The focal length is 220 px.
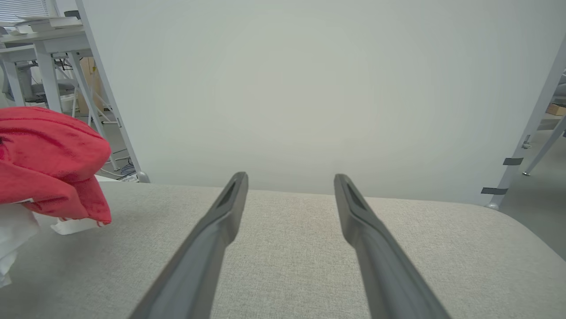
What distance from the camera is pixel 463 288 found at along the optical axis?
265 millimetres

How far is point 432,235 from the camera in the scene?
1.146ft

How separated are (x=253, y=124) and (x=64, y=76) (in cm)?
258.3

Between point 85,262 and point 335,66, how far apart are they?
61.1 centimetres

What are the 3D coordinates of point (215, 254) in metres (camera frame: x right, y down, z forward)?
(-0.022, 0.032, 0.072)

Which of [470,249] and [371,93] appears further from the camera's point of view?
[371,93]

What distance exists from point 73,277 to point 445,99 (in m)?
0.79

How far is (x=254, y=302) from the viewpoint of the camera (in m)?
0.26

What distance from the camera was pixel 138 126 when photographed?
0.74 m

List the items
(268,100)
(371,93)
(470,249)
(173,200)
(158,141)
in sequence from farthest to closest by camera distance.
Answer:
(158,141), (268,100), (371,93), (173,200), (470,249)

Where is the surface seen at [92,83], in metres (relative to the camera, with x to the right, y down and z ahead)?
(-1.954, -0.769, 2.154)

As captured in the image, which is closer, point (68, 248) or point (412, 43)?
point (68, 248)

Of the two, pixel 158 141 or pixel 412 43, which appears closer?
pixel 412 43

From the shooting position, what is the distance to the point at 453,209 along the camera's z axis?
42.3 centimetres

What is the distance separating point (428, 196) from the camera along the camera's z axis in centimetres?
63.6

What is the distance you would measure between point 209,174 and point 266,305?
0.58 m

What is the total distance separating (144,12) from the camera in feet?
1.81

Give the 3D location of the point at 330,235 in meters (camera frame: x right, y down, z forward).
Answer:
(0.078, 0.125, 0.350)

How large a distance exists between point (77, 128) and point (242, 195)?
1.066ft

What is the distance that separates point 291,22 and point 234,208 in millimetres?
536

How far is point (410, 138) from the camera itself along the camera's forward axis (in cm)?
57.1

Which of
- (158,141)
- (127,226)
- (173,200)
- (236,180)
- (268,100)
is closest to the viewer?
(236,180)

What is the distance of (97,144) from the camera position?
0.30 meters
